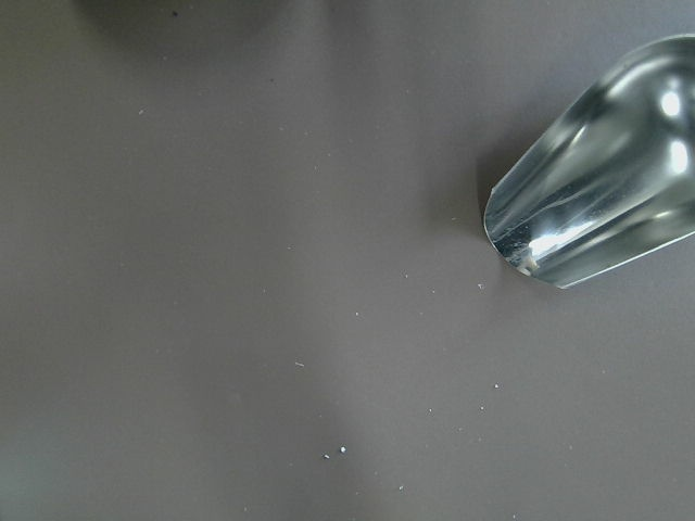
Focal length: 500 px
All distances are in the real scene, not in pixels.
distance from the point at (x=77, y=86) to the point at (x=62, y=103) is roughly 0.014 m
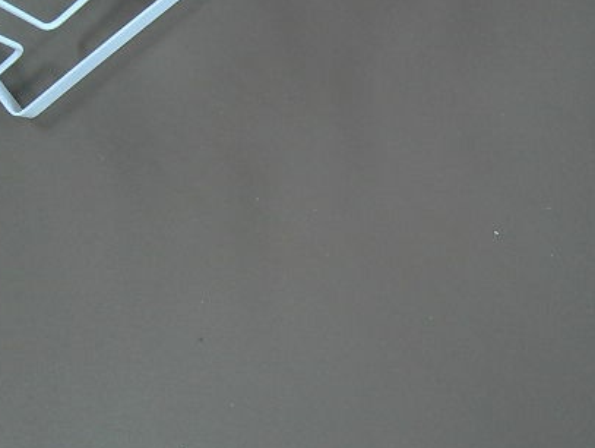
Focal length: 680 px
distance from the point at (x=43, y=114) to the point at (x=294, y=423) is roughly 0.211 m
